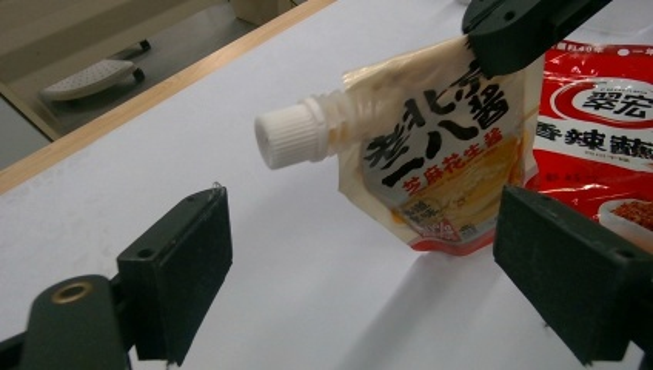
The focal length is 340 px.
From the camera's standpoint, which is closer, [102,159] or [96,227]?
[96,227]

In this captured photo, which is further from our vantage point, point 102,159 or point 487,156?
point 102,159

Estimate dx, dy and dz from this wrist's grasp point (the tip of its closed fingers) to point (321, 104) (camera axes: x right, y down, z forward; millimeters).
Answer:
(-11, -32, -11)

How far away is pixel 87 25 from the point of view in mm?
1136

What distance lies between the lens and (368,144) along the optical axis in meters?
0.122

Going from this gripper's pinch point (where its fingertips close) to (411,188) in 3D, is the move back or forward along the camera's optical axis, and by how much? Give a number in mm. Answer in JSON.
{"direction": "forward", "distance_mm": 32}

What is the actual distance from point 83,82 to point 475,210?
6.225 feet

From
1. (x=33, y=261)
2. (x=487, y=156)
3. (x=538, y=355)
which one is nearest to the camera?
(x=487, y=156)

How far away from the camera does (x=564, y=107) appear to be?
28.4 cm

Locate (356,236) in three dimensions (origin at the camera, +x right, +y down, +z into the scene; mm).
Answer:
(21, 37, 243)

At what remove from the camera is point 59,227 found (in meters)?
0.295

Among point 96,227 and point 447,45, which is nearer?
point 447,45

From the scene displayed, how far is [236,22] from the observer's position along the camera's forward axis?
1.964 meters

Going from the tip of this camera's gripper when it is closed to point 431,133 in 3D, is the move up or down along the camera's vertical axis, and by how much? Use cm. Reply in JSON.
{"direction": "up", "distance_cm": 2.7}

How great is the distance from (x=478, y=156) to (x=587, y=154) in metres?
0.160

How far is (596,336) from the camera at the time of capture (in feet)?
0.211

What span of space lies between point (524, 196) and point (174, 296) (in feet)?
0.285

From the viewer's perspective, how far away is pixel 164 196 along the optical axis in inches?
11.83

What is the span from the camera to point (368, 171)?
0.134m

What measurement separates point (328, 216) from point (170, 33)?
2201 mm

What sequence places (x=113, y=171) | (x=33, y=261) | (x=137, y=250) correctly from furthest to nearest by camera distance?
(x=113, y=171), (x=33, y=261), (x=137, y=250)

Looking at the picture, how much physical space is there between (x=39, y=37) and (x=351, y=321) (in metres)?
1.390

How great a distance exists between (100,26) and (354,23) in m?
1.145

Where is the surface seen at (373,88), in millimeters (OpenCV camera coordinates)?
(15, -30, 105)

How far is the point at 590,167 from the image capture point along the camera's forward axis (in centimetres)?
22.6

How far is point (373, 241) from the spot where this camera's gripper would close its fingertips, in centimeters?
13.1

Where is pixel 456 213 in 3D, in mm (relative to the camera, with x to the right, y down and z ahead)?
(64, 14, 164)
